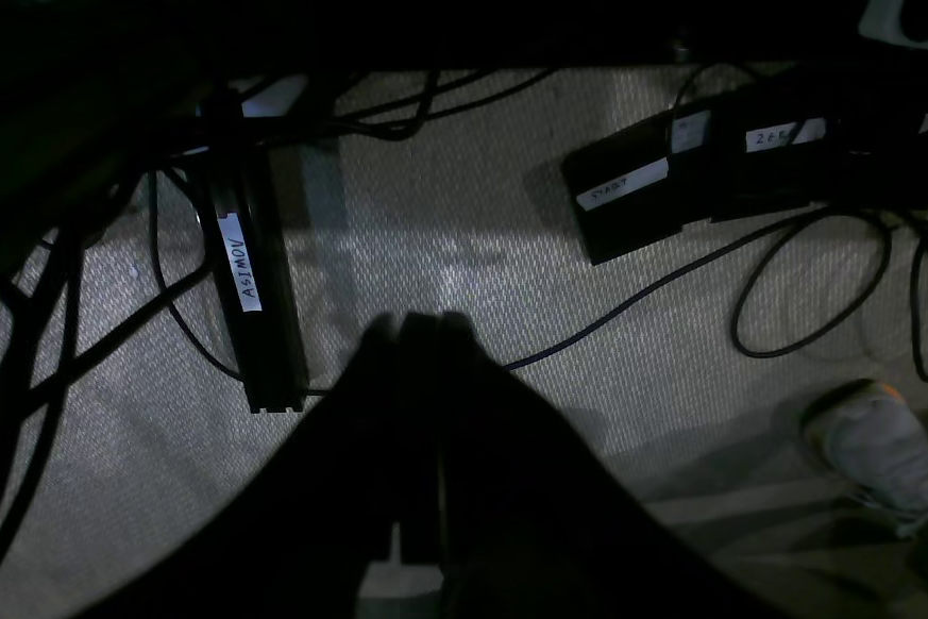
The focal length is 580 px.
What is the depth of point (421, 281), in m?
0.591
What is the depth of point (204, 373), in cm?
57.6
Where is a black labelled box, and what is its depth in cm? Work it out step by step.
Location: (249, 288)
Edges: (227, 155), (276, 411)
Apparent span = √((276 - 227)² + (411 - 155)²) = 261 px
Real span ≈ 22.5 cm
Depth = focal length × real span / apparent span = 580 × 22.5 / 261 = 50.0 cm
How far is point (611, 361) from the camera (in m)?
0.664
